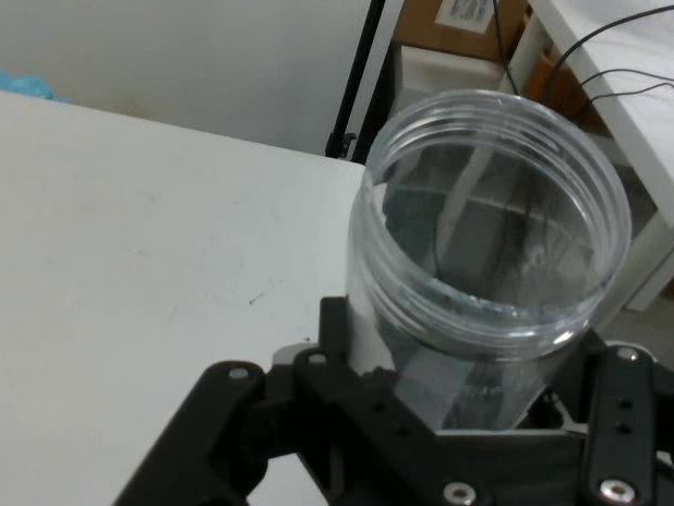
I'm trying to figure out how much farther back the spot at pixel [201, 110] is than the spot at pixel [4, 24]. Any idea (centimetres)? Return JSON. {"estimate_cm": 16.4}
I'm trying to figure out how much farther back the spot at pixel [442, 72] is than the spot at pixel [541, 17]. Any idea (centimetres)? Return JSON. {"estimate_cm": 32.1}
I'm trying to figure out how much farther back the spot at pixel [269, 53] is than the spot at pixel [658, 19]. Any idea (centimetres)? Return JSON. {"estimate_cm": 19.7}
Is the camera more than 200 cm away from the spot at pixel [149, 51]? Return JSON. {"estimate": false}
